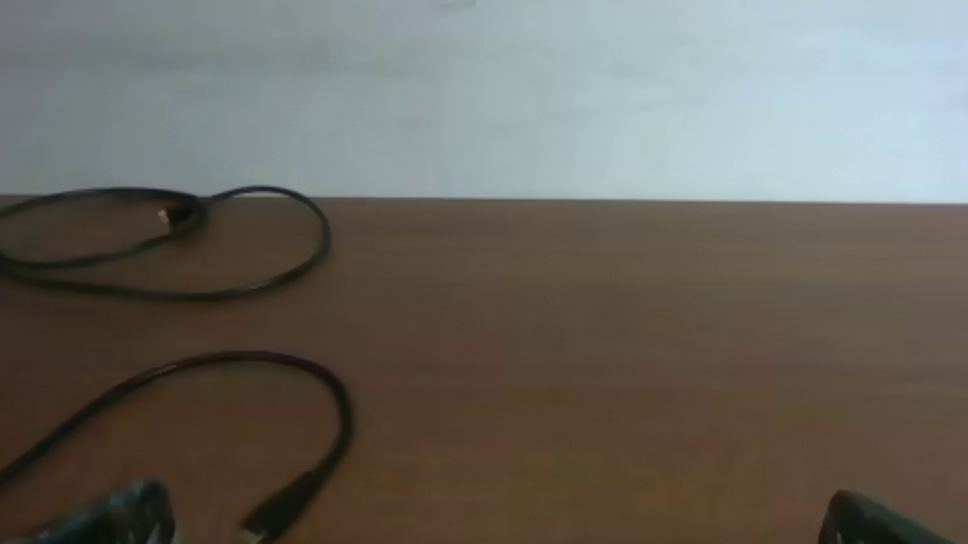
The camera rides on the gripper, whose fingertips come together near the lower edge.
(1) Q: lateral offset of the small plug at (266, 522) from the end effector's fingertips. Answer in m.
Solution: left by 0.109m
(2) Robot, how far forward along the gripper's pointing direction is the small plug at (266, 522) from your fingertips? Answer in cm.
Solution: 15.2cm
